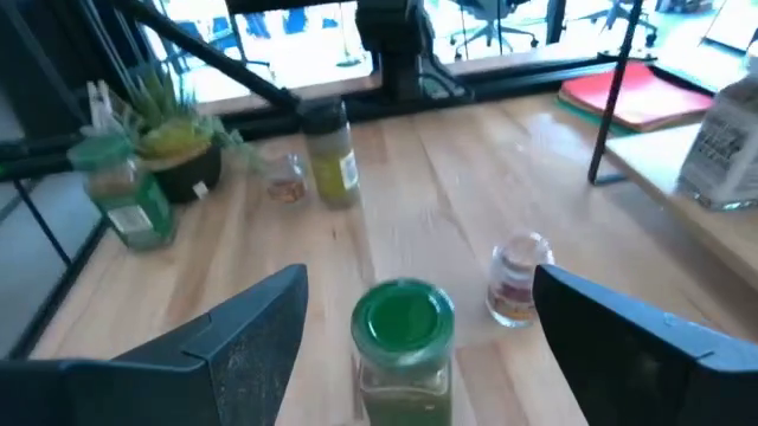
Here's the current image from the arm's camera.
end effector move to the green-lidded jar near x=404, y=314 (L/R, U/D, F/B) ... 0.3 cm to the left, 4.1 cm down, 4.2 cm forward
